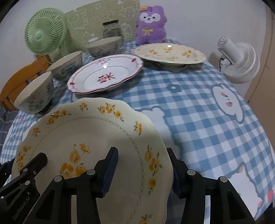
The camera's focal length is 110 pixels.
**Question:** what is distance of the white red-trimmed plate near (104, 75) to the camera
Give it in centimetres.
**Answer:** 26.5 cm.

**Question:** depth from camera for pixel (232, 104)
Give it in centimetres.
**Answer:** 16.5 cm.

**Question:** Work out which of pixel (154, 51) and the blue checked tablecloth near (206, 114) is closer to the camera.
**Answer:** The blue checked tablecloth near (206, 114).

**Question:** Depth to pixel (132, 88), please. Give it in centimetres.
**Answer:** 22.0 cm.

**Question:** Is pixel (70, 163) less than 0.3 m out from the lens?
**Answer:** Yes.

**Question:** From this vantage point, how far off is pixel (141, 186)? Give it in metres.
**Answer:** 0.087 m.

